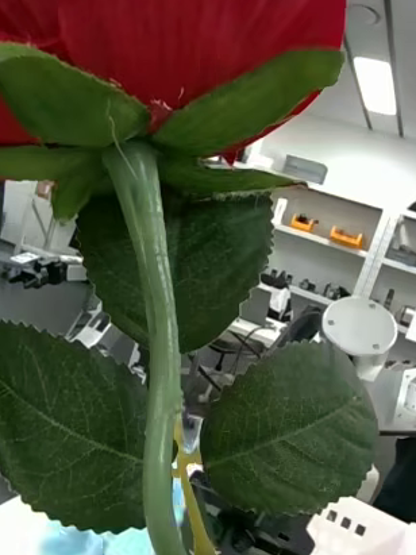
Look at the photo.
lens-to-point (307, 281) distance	5.75 m
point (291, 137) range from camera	6.04 m
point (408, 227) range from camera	5.46 m
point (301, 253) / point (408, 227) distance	1.12 m
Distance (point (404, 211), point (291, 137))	1.52 m
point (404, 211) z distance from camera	5.45 m
